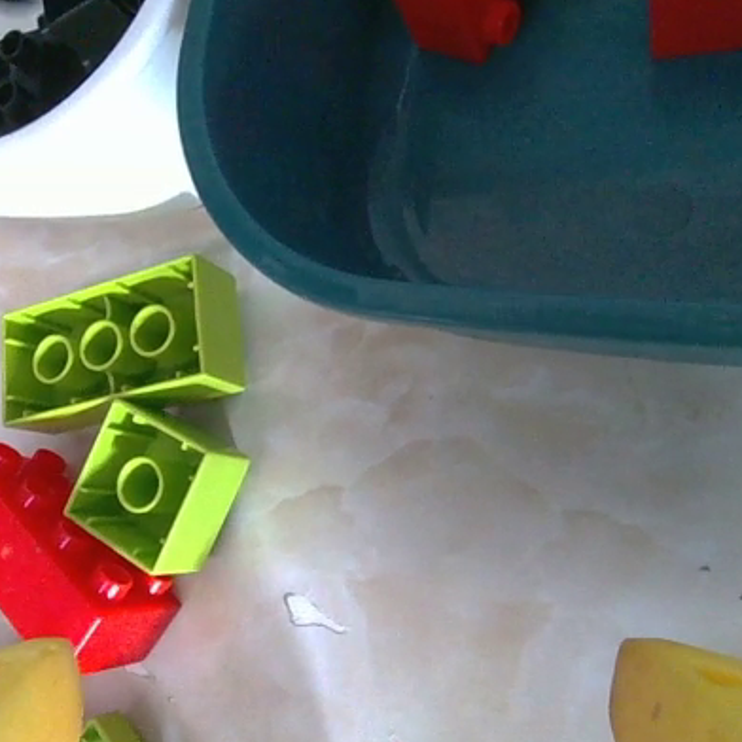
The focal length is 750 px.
approach-axis distance from the fingertips to the teal bin at (580, 194): 3.9 inches.
fingertips to the shiny lime brick at (150, 335): 4.7 inches.
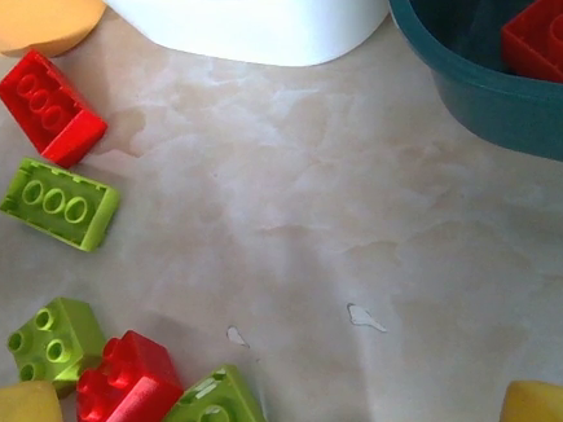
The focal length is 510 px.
approach-axis distance from the fingertips to the green brick at (69, 206): 6.0 inches.
fingertips to the red two-by-two brick at (127, 396): 4.2 inches.
